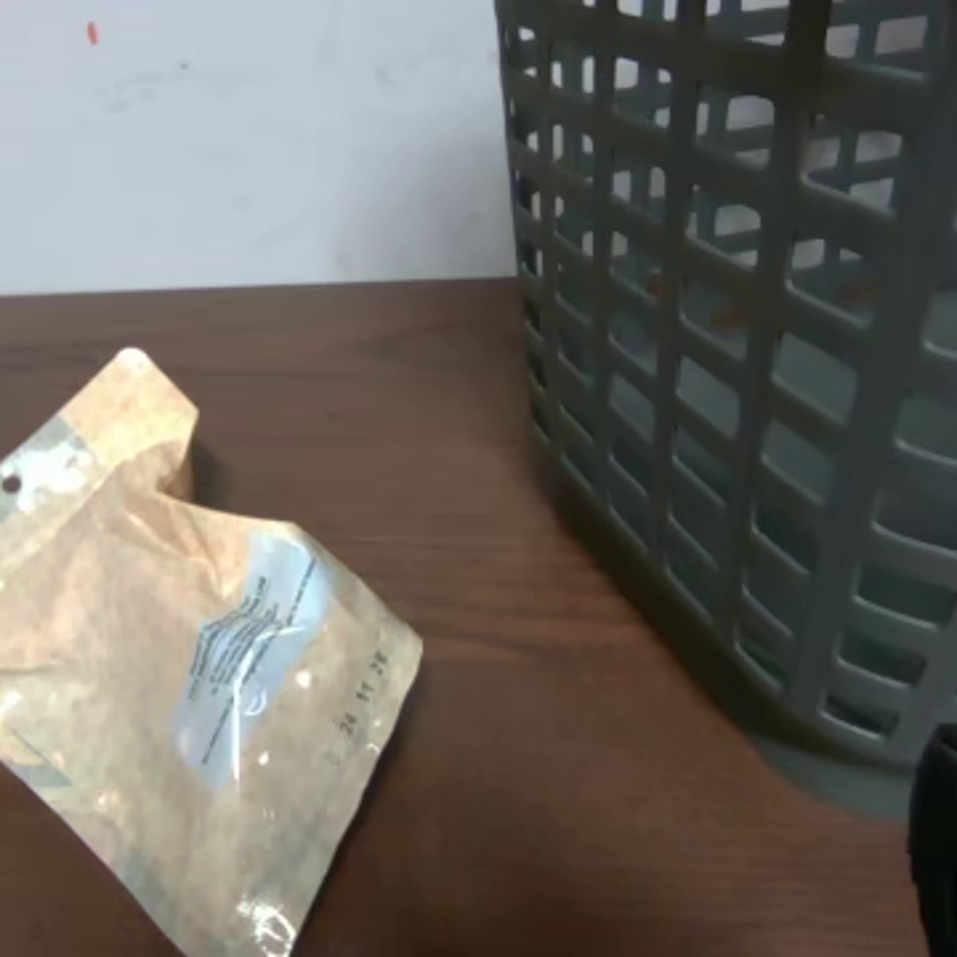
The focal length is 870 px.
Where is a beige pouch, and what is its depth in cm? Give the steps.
Location: (136, 634)
Edges: (34, 788), (295, 527)
Span in the image = sqrt((295 - 34)^2 + (788 - 527)^2) = 369 px
Real span ≈ 11.8 cm
Distance = focal length * real span / span in the image = 870 * 11.8 / 369 = 27.8 cm
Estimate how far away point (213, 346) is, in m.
0.53
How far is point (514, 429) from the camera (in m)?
0.44
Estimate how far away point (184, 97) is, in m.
0.54
